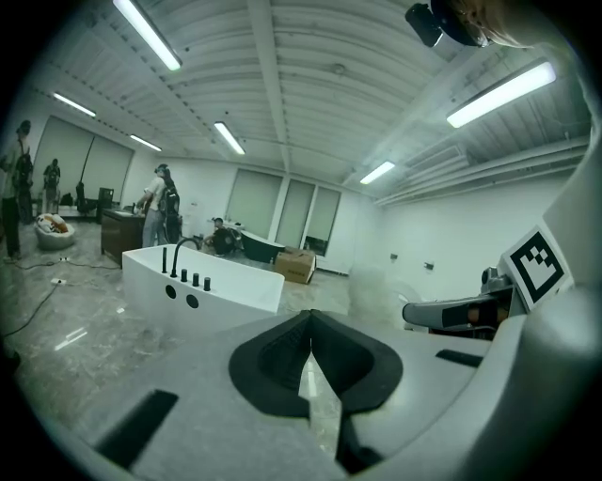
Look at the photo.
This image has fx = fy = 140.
Which one's further back, the spot at pixel (178,302) or the spot at pixel (420,221)? Reply in plain English.
The spot at pixel (420,221) is more distant.
Okay, the spot at pixel (252,293) versus the spot at pixel (203,135): which one's closer to the camera? Reply in plain English.
The nearer one is the spot at pixel (252,293).
Which is closest to the camera between the spot at pixel (323,167) and the spot at pixel (299,293)? Reply in plain English.
That's the spot at pixel (299,293).
i need the depth for the spot at pixel (238,193)
Round it. Reply in plain English.
Somewhere near 4.2 m.
